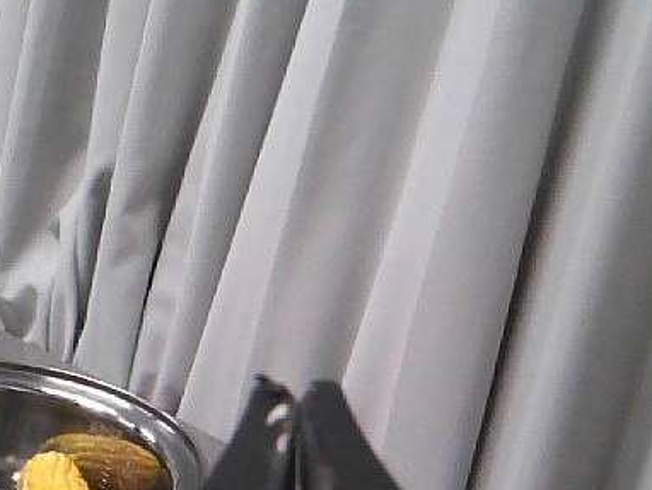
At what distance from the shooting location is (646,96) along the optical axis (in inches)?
27.22

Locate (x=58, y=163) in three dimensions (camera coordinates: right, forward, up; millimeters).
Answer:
(-344, 1063, 105)

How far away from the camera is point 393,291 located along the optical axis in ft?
2.598

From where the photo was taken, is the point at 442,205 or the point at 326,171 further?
the point at 326,171

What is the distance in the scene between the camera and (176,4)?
0.918 m

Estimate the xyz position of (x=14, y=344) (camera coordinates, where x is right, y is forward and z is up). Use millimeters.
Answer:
(-382, 1022, -121)

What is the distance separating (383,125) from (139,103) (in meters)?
0.289

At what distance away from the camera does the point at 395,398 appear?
78.2 cm

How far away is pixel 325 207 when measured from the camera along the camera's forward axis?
83.8cm

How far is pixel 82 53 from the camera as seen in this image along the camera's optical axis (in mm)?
1040

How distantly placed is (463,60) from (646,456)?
1.224 feet

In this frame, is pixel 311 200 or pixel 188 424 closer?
pixel 311 200

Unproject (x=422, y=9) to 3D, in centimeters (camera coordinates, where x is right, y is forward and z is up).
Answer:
(9.3, 80.0, 22.6)

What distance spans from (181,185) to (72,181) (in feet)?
0.621

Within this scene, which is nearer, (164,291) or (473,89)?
(473,89)

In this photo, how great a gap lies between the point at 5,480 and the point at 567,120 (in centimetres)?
54.0

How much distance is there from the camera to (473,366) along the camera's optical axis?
2.491ft

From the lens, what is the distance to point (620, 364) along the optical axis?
73.5 centimetres

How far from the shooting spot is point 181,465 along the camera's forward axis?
51.4 centimetres

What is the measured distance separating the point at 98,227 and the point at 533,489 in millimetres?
578

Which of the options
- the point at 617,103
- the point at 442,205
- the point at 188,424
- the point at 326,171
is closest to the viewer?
the point at 617,103

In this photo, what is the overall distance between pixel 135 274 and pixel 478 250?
419mm

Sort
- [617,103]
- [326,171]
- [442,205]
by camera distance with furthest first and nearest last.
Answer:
[326,171], [442,205], [617,103]
